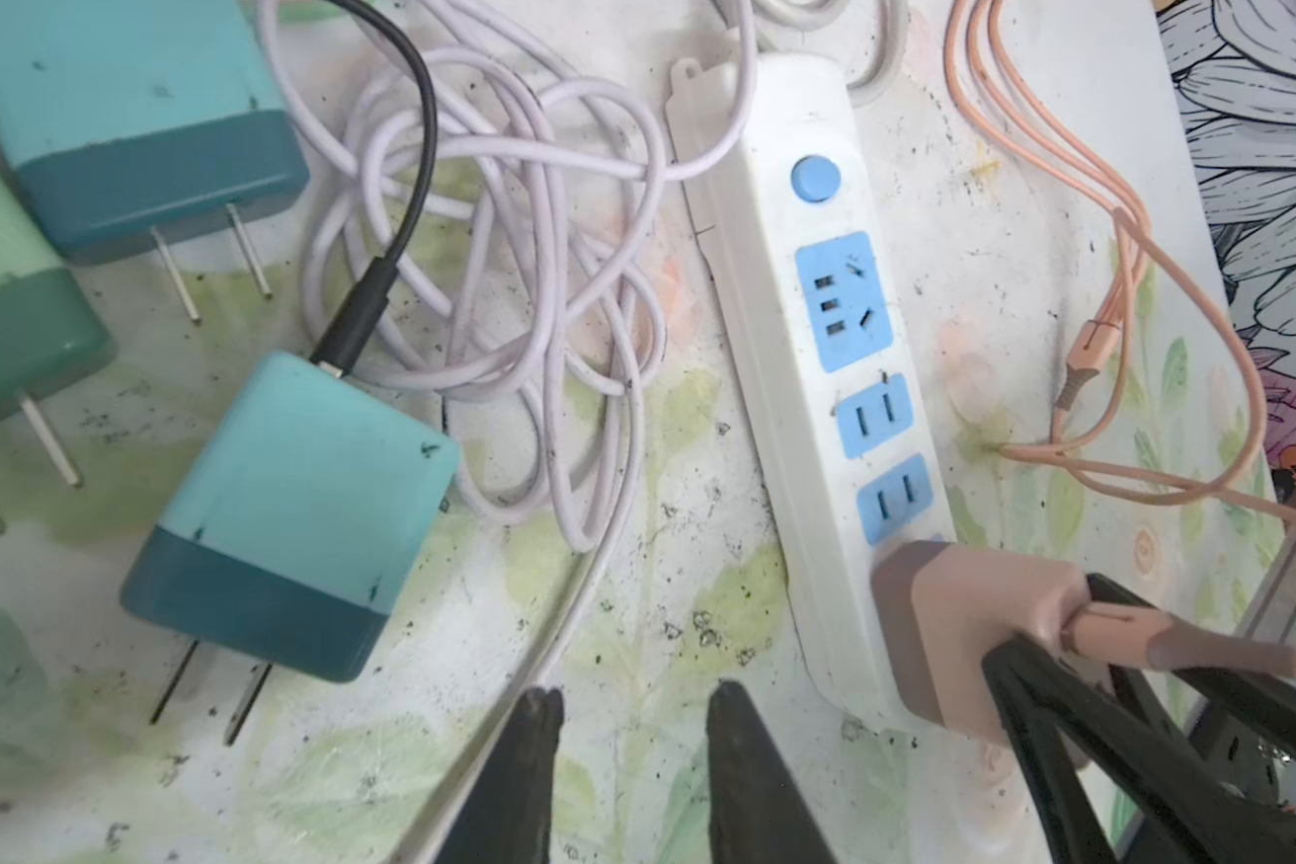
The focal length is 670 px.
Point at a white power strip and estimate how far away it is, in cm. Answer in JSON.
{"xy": [793, 249], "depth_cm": 18.5}
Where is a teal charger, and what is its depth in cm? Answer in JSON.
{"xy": [280, 553], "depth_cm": 11.2}
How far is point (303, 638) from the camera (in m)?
0.114
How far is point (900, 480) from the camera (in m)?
0.199
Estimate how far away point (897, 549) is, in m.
0.194
